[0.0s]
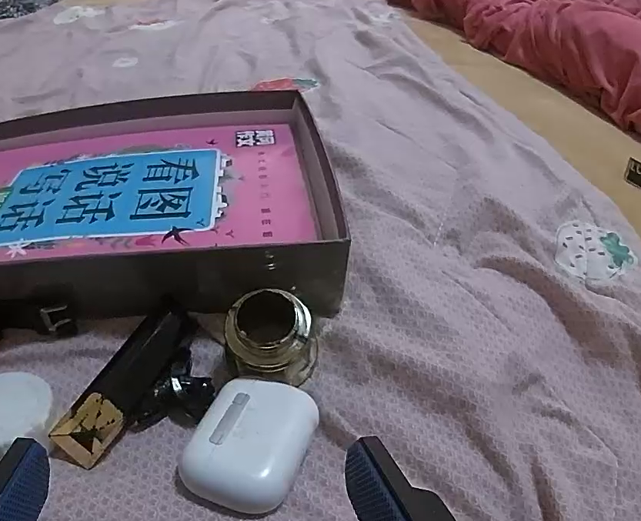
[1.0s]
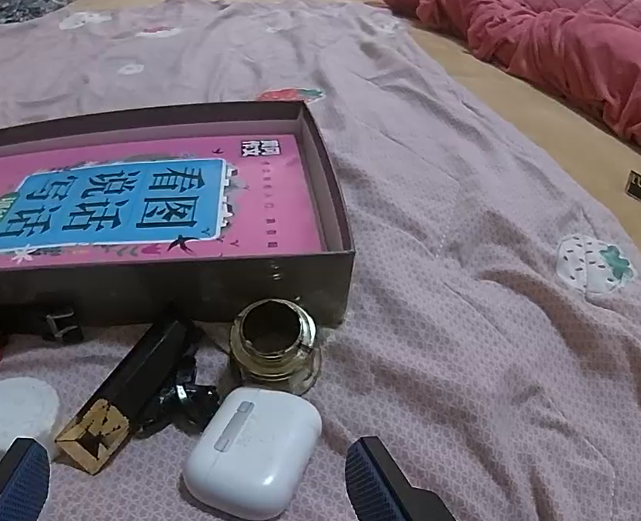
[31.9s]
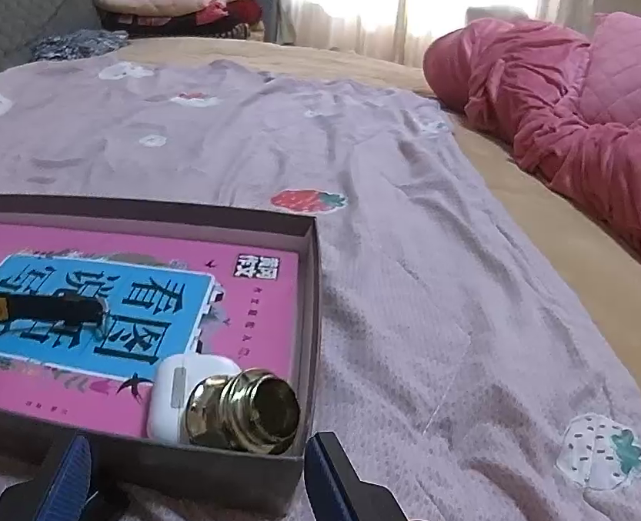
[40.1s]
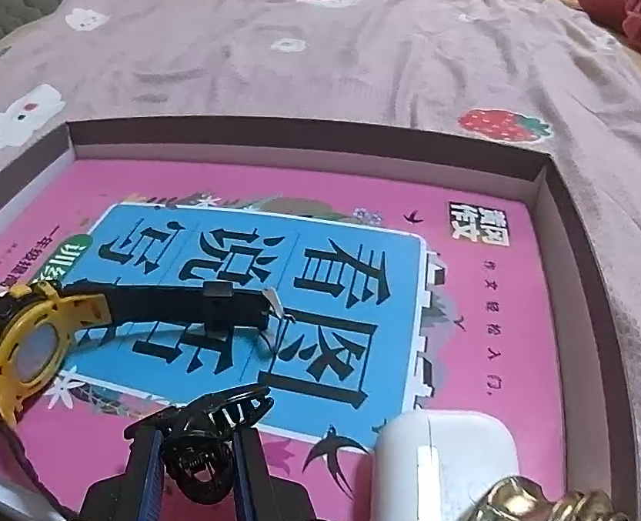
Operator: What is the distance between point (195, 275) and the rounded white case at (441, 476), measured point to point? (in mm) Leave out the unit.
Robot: 133
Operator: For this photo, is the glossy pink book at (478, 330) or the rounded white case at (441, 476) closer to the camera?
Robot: rounded white case
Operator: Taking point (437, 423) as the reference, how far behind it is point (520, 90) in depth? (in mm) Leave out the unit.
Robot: 262
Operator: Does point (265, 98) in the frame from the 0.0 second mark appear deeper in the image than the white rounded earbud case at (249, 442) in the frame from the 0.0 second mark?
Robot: Yes
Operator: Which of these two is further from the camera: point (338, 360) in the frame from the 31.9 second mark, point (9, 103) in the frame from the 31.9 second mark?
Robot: point (9, 103) in the frame from the 31.9 second mark
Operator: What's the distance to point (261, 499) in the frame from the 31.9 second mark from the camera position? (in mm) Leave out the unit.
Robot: 181
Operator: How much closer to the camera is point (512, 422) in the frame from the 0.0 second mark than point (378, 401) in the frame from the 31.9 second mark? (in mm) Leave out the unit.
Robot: 61
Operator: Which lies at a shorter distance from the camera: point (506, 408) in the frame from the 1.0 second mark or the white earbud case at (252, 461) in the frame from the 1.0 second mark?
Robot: white earbud case at (252, 461) in the frame from the 1.0 second mark
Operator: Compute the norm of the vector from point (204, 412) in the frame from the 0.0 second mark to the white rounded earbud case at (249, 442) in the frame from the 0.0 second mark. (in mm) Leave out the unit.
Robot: 32
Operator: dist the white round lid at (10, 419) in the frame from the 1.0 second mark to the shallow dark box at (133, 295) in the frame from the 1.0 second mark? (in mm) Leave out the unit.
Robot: 82
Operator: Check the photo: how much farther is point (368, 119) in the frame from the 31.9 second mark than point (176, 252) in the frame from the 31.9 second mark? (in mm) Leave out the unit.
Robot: 396
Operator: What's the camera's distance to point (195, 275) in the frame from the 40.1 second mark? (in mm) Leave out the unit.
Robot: 200
